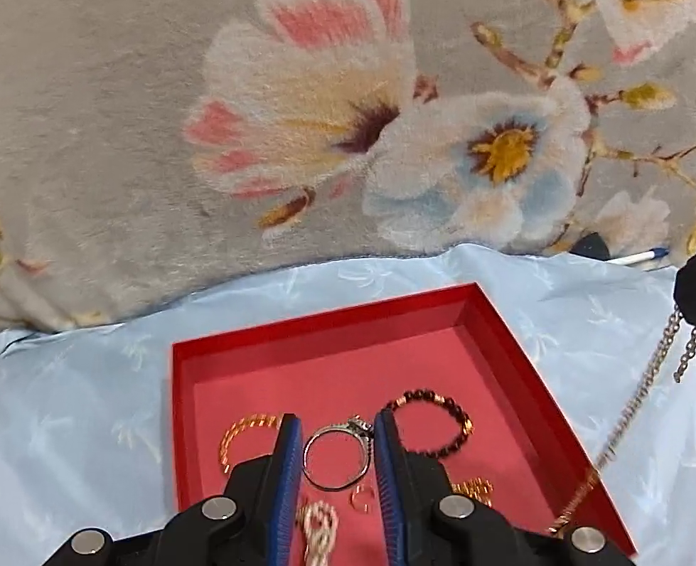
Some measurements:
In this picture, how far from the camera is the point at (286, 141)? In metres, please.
0.327
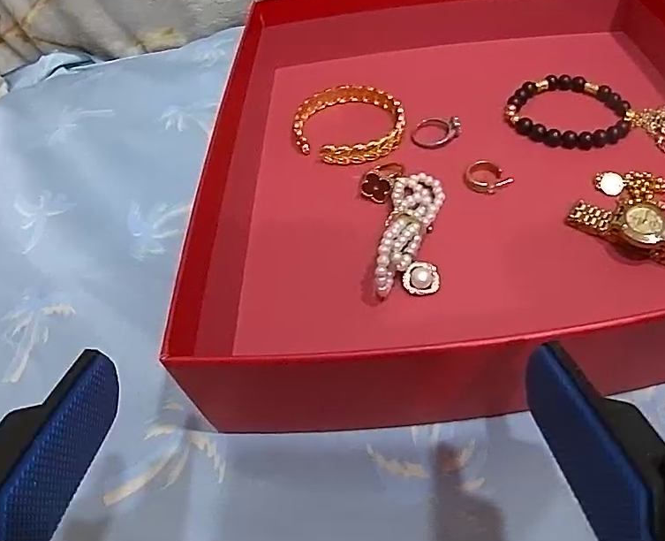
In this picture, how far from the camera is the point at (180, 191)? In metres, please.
0.273
